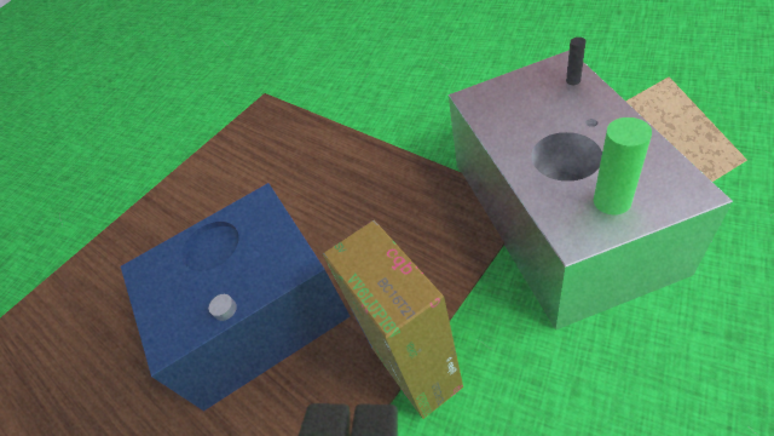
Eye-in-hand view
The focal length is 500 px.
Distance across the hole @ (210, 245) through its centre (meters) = 0.037
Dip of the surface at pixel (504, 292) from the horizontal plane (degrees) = 0
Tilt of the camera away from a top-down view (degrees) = 40
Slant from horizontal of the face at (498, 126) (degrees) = 0
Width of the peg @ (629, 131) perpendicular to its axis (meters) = 0.018
